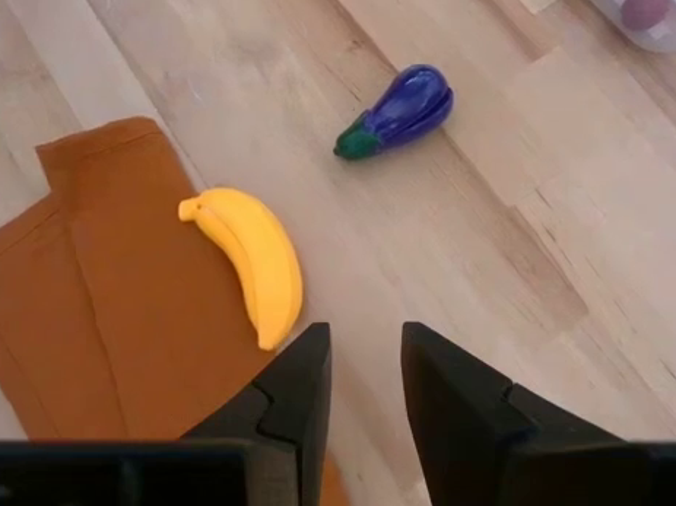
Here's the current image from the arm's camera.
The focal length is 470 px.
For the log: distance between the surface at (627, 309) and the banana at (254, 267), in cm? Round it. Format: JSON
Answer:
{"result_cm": 21}
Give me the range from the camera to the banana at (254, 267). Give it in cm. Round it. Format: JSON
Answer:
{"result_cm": 25}
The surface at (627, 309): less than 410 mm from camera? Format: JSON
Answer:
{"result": true}
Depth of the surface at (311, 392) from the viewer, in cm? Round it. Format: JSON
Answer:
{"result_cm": 7}
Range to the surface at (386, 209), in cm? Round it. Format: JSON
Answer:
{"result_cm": 28}
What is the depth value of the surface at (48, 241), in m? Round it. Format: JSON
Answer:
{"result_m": 0.28}
